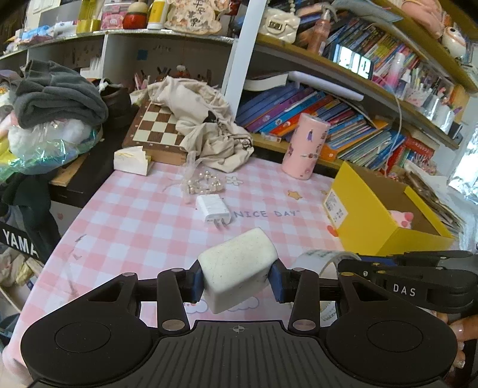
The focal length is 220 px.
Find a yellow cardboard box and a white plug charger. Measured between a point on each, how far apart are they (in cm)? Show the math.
Yellow cardboard box: at (359, 201), depth ~ 36.9 cm
White plug charger: at (214, 210), depth ~ 34.3 cm
Difference in the image plane ~ 25.8 cm
Depth difference = 36.9 - 34.3 = 2.6 cm
Distance = sqrt(difference in the image plane**2 + depth difference**2) = sqrt(25.8**2 + 2.6**2) = 25.9 cm
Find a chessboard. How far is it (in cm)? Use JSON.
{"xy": [153, 131], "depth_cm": 44.6}
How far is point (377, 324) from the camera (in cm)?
5.3
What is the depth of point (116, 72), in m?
0.568
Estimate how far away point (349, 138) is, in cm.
66.7
